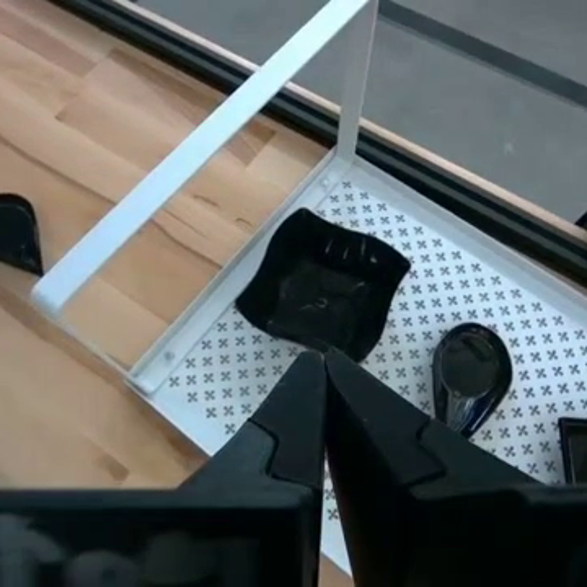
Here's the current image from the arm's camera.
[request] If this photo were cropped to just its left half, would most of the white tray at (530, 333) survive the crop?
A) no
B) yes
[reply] A
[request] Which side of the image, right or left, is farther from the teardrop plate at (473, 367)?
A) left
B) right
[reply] A
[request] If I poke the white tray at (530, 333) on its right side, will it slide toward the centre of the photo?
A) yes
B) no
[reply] A
